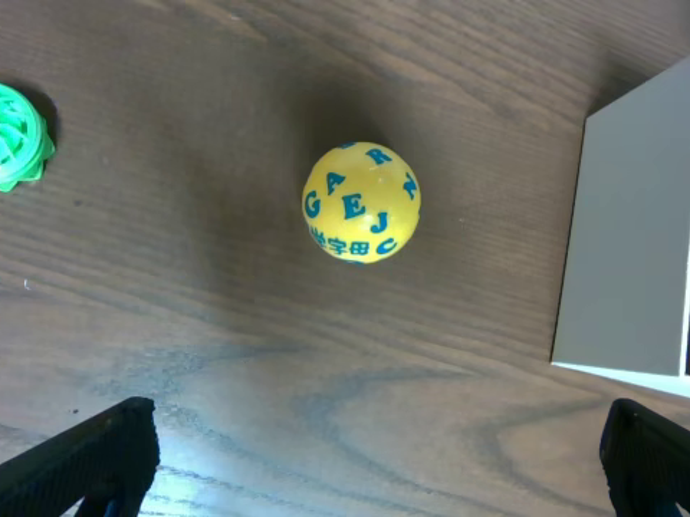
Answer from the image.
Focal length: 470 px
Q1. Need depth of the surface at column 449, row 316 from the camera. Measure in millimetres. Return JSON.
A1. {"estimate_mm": 299}

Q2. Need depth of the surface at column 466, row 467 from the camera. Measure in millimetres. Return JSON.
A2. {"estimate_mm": 288}

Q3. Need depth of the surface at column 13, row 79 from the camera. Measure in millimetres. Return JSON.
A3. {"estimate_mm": 266}

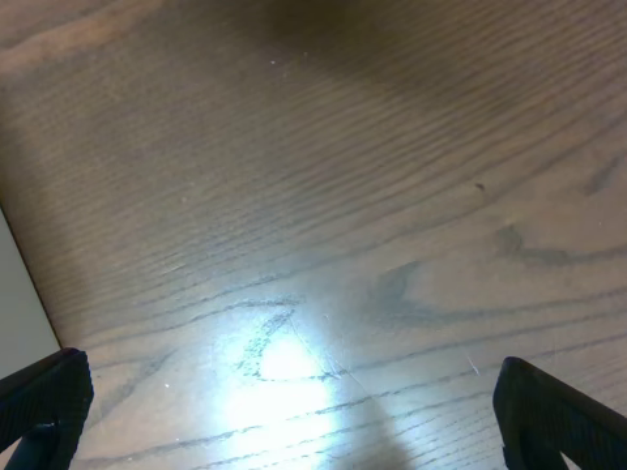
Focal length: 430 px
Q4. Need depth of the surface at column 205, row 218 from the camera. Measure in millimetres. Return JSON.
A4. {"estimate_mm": 244}

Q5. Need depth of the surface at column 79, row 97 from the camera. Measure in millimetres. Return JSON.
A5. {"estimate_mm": 232}

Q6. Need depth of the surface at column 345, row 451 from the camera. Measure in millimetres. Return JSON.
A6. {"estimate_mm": 270}

